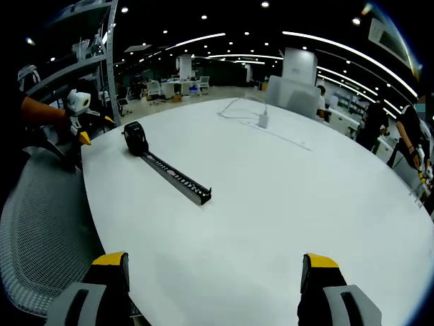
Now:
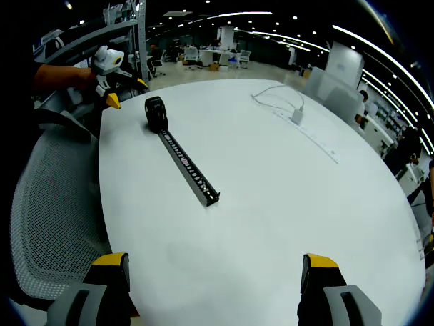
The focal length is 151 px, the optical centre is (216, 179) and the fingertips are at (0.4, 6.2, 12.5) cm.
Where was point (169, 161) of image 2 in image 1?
[155, 176]
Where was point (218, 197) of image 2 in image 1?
[210, 194]
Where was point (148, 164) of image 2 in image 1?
[135, 182]
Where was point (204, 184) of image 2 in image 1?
[194, 186]
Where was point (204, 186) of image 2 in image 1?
[194, 187]
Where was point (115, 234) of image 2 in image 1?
[110, 247]
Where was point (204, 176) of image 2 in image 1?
[193, 180]
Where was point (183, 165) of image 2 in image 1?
[170, 176]
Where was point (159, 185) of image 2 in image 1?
[150, 196]
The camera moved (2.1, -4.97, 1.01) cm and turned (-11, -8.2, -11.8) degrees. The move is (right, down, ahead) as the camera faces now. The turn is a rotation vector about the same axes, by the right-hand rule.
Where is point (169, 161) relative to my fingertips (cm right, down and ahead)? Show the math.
Match in image 1: (155, 176)
Lens distortion: small
With the camera's turn undone = (155, 176) rotated by (11, 8.2, 11.8) degrees = (182, 137)
Parallax in y = 137 - 161 = -24 px
Pixels from centre = 137 - 179 = -42 px
Depth = (focal length · move down - pixels from centre · move ahead) / parallax = (151 · (-4.97) - (-42) · 1.01) / (-24) = (-750.47 - (-42.42)) / (-24) = -708.05 / (-24) = 29.5 cm
Right of the camera ≈ -9.6 cm
Down from the camera ≈ -3.8 cm
From the fingertips = (right, down, depth) - fingertips = (-9.6, -3.8, 29.5) - (0.4, 6.2, 12.5) = (-10.0, -10.0, 17.0) cm
Would closing now pinch that exact spot? no
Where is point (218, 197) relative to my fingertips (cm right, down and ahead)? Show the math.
Match in image 1: (210, 194)
Lens distortion: small
With the camera's turn undone = (210, 194) rotated by (11, 8.2, 11.8) degrees = (232, 166)
Parallax in y = 166 - 197 = -31 px
Pixels from centre = 166 - 179 = -13 px
Depth = (focal length · move down - pixels from centre · move ahead) / parallax = (151 · (-4.97) - (-13) · 1.01) / (-31) = (-750.47 - (-13.13)) / (-31) = -737.34 / (-31) = 23.8 cm
Right of the camera = (x - centre x) · depth / focal length = (218 - 216) · 23.8 / 151 = 0.3 cm
Down from the camera = (y - centre y) · depth / focal length = (197 - 179) · 23.8 / 151 = 2.8 cm
From the fingertips = (right, down, depth) - fingertips = (0.3, 2.8, 23.8) - (0.4, 6.2, 12.5) = (-0.1, -3.4, 11.3) cm
Would closing now pinch that exact spot? no
